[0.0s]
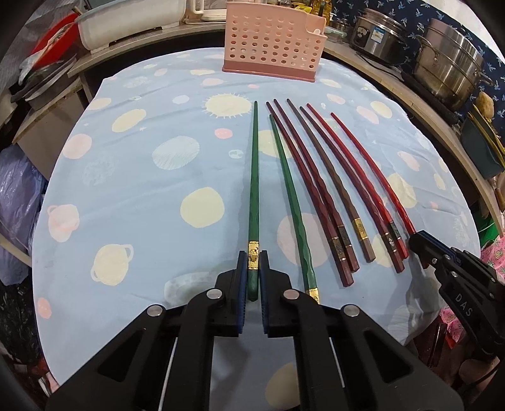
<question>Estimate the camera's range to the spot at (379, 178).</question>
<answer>19.3 cm or so.</answer>
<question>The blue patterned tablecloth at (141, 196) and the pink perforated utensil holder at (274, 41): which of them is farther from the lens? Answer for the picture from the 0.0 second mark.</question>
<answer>The pink perforated utensil holder, I'd say.</answer>
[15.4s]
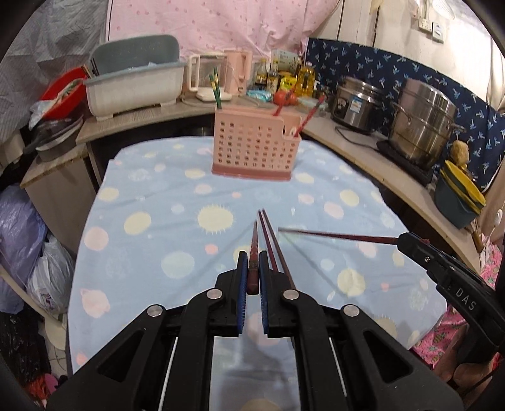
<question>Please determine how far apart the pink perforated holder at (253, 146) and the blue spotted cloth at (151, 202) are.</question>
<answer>Looks like 23.3 cm.</answer>
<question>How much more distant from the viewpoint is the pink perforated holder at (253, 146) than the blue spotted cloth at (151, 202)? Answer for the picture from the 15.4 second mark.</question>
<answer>Close to 5.6 cm.</answer>
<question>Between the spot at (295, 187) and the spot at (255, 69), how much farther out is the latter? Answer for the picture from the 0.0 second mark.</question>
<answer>by 13.0 cm</answer>
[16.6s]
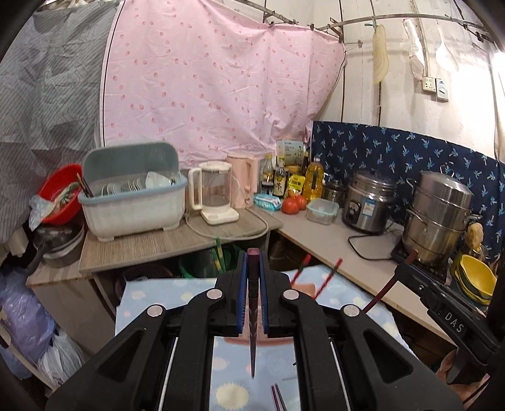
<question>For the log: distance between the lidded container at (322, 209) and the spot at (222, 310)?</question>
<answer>About 90.3 cm, straight-line.</answer>
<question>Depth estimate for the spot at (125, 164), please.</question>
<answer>The camera is 67.9 cm from the spot at (125, 164).</answer>
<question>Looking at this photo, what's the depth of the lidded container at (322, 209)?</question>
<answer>The camera is 90.1 cm from the lidded container at (322, 209).</answer>
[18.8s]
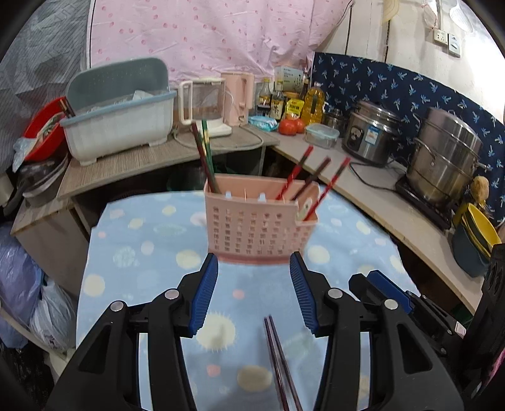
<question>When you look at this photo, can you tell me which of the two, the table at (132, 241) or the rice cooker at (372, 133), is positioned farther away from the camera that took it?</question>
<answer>The rice cooker, I'd say.</answer>
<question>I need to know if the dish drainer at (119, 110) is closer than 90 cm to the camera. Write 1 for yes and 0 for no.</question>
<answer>1</answer>
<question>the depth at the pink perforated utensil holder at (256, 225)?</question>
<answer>The pink perforated utensil holder at (256, 225) sits about 29.9 cm away.</answer>
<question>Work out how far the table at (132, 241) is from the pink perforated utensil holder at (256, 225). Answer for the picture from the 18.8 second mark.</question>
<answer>The distance is about 27.1 cm.</answer>
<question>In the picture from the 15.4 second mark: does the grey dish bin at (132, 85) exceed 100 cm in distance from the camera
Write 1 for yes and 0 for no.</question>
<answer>0</answer>
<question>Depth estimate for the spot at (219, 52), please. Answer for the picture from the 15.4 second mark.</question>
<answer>Looks like 63.1 cm.</answer>
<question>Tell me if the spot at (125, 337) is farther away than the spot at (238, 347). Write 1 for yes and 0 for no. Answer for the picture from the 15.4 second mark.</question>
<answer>0</answer>
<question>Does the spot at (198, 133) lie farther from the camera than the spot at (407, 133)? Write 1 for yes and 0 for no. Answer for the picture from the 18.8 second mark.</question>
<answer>0</answer>
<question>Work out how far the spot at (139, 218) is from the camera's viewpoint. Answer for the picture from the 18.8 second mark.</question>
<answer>I'd say 41.1 cm.</answer>
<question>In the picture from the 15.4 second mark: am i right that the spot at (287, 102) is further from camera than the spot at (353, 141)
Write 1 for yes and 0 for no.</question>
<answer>1</answer>
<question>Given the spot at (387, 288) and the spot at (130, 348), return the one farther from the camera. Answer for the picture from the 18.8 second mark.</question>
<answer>The spot at (387, 288).</answer>
